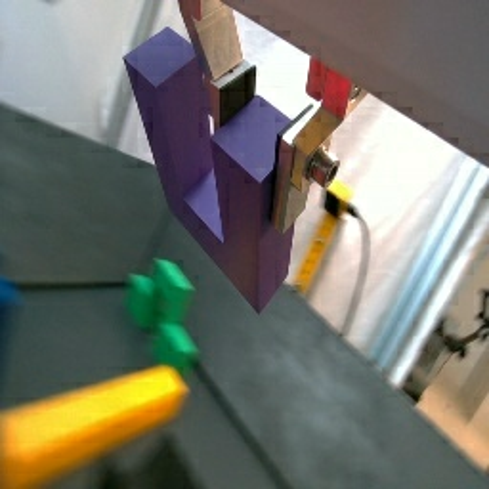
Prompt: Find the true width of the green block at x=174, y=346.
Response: 6.6 cm

